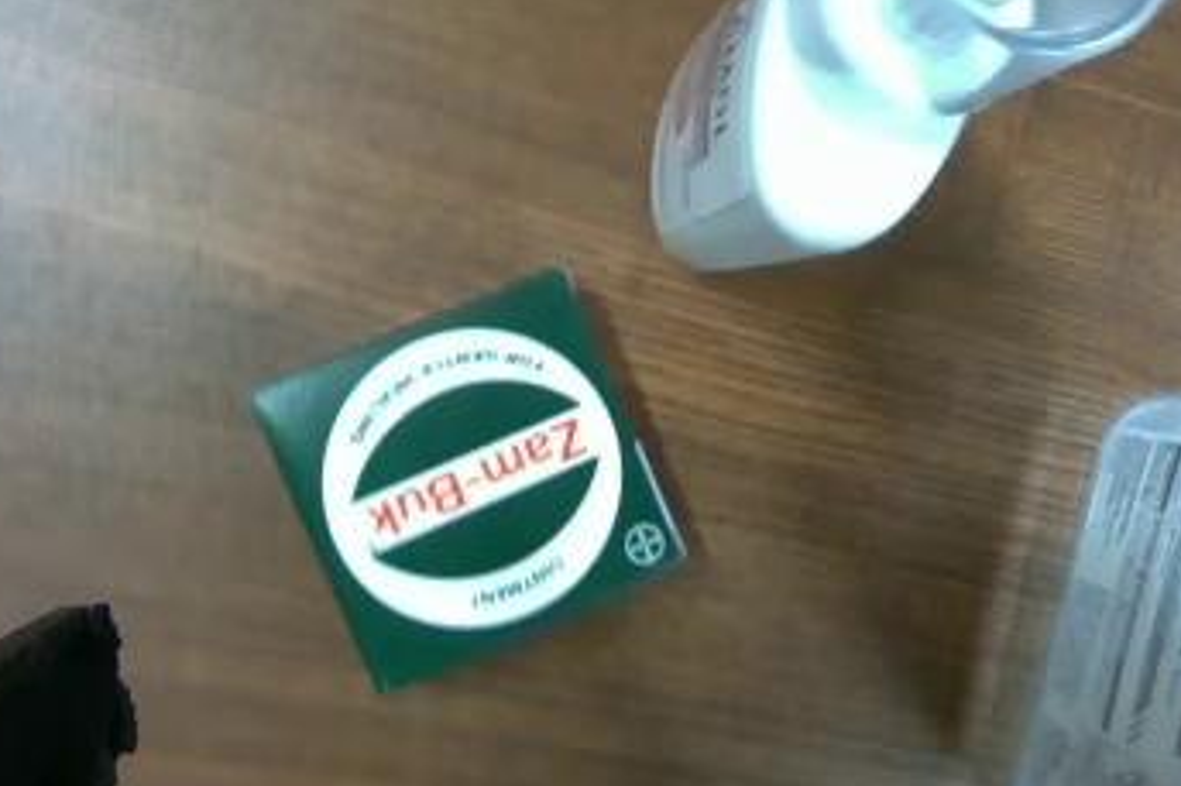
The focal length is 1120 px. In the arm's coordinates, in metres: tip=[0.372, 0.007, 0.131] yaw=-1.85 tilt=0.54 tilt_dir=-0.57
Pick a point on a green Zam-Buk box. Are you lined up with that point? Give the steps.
Green Zam-Buk box: at (461, 454)
Going straight down, the gripper lands at: (555, 484)
Error right in the image ≈ -0.018 m
Error up in the image ≈ 0.005 m
Image right, in the arm's axes = (cos(yaw), sin(yaw)) = (cos(-1.85), sin(-1.85)) = (-0.276, -0.961)
Image up, in the arm's axes = (-sin(yaw), cos(yaw)) = (0.961, -0.276)
Move = error right × image right + error up × image up = -0.018 × (-0.276, -0.961) + 0.005 × (0.961, -0.276) = (0.010, 0.016) m
Goal = tip + move = (0.372, 0.007) + (0.010, 0.016) = (0.382, 0.023) m
Distance to move = √(0.010² + 0.016²) = 0.019 m
Lined up (within 0.02 m)? 0.019 < 0.02, so yes
